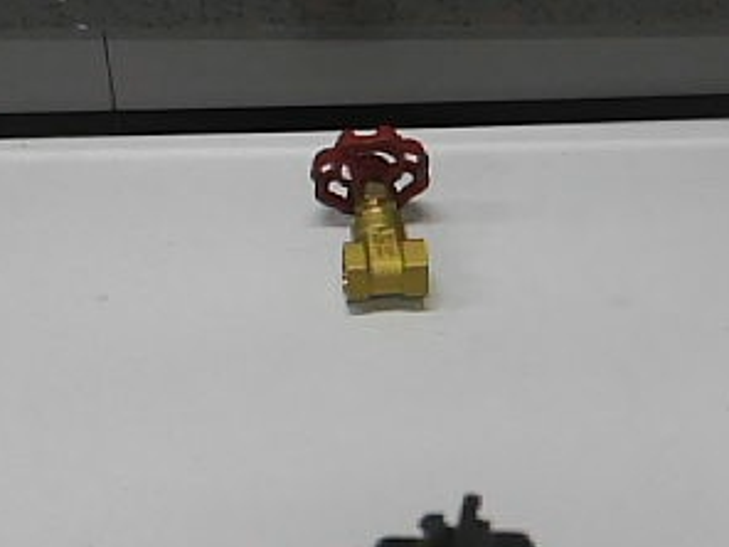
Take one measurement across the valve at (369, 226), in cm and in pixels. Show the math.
Real span ≈ 7.3 cm
Edge pixels: (369, 131), (369, 299)
Apparent span = 299 − 131 = 168 px
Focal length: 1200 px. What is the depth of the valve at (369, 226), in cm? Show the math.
Distance from the camera = focal length × real span / apparent span = 1200 × 7.3 / 168 = 52.1 cm
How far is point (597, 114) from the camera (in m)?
0.62
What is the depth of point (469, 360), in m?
0.48
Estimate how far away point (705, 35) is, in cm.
59.7
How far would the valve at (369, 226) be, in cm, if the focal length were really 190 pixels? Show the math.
Distance from the camera = focal length × real span / apparent span = 190 × 7.3 / 168 = 8.3 cm
